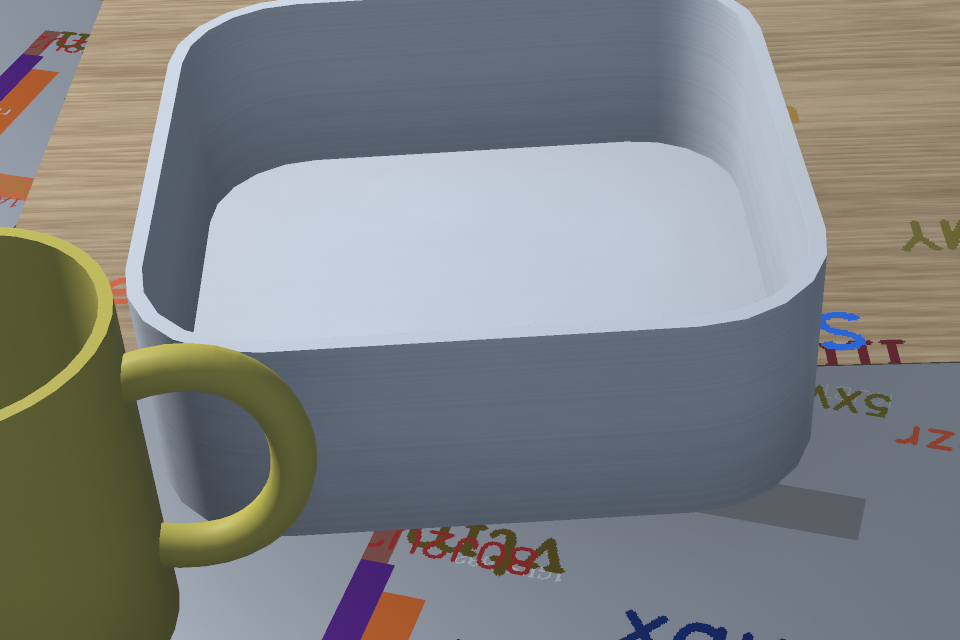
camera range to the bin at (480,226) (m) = 0.51
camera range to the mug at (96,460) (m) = 0.35
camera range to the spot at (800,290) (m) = 0.39
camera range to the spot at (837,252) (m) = 0.50
